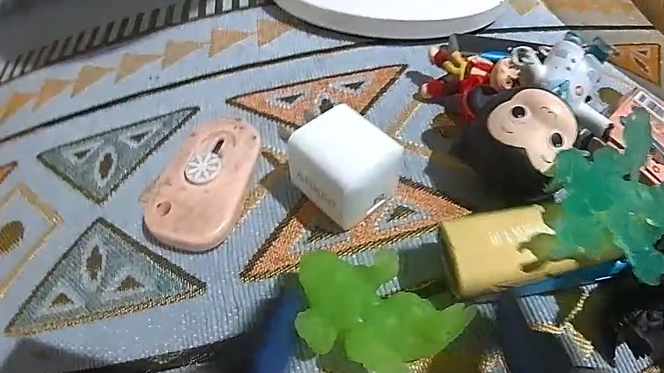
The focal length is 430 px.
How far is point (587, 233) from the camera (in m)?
0.114
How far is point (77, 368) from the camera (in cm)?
10.2
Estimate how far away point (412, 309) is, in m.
0.112
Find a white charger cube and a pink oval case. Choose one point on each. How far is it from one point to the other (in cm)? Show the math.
White charger cube: pixel (345, 164), depth ≈ 12.9 cm
Pink oval case: pixel (193, 205), depth ≈ 13.3 cm
Difference across the image ≈ 5.4 cm
Depth difference = 13.3 − 12.9 = 0.4 cm
Straight-line distance = √(difference across the image² + depth difference²) = √(5.4² + 0.4²) = 5.4 cm
